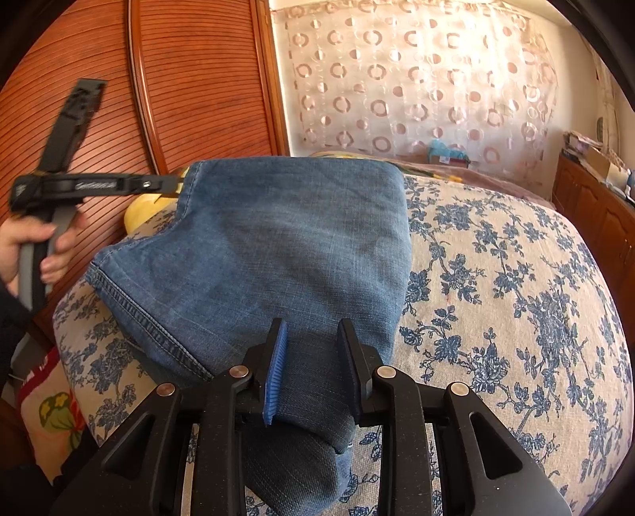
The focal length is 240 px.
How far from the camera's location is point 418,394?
2.52 inches

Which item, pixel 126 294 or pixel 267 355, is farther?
pixel 126 294

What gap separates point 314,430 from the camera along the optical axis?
82mm

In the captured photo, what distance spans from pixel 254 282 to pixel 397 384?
117 millimetres

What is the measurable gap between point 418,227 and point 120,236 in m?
0.878

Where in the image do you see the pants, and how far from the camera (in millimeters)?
[278,238], 189 millimeters

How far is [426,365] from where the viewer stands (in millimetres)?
130

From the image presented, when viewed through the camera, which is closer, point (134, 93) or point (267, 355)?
point (267, 355)

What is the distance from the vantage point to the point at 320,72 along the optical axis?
1.589m

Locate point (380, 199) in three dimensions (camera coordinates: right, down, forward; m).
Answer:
(0.063, -0.057, 0.206)

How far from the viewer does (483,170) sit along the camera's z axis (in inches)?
57.80

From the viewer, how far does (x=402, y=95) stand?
1.450 meters

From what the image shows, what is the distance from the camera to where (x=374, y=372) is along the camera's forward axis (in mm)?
78

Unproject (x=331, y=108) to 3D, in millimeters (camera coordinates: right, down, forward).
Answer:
(184, -1313, 1775)

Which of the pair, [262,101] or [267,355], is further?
[262,101]

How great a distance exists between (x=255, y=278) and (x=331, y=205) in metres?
0.096

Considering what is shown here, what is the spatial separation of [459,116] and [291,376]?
204.5cm

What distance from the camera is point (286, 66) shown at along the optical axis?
1.644 m
